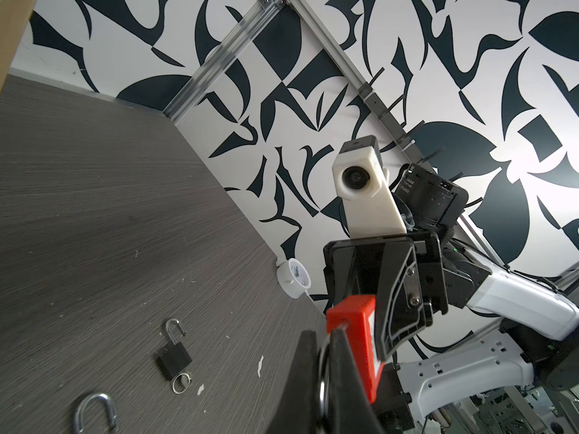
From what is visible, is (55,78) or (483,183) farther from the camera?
(483,183)

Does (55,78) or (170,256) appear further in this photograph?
(55,78)

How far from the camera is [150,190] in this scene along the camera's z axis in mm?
472

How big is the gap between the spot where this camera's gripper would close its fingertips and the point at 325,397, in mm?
29

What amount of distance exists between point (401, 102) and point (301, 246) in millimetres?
461

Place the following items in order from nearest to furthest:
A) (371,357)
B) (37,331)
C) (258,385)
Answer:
(371,357) < (37,331) < (258,385)

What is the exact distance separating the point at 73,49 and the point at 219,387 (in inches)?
22.96

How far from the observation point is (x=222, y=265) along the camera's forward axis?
0.49 m

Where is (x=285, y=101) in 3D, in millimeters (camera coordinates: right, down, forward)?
(-6, -301, 670)

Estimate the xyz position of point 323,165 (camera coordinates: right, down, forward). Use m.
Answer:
(0.101, -0.136, 0.673)

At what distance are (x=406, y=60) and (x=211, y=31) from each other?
1.626ft

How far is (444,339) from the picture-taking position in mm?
673

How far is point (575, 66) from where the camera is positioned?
0.47 m

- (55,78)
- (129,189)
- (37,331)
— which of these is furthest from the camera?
(55,78)

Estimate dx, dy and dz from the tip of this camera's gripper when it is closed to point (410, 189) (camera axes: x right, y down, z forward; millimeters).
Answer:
(120, -76, 152)

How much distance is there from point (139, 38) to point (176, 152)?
0.716ft

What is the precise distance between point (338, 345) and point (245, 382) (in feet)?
1.18

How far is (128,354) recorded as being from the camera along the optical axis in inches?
11.57

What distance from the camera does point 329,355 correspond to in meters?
0.08

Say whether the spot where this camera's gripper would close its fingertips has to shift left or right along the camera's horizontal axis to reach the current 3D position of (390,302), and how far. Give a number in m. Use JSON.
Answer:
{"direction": "right", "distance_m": 0.052}

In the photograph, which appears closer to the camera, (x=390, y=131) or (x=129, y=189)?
(x=129, y=189)

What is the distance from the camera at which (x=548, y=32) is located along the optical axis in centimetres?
47.8

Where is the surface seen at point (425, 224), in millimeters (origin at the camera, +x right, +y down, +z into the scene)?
(145, 7, 242)

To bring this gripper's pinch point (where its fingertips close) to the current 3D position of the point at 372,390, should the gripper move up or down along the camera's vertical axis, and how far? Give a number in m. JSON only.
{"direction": "down", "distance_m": 0.028}

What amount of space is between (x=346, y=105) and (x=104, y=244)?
0.57 m

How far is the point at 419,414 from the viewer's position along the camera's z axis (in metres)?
0.36

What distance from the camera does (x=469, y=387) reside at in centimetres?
34.8
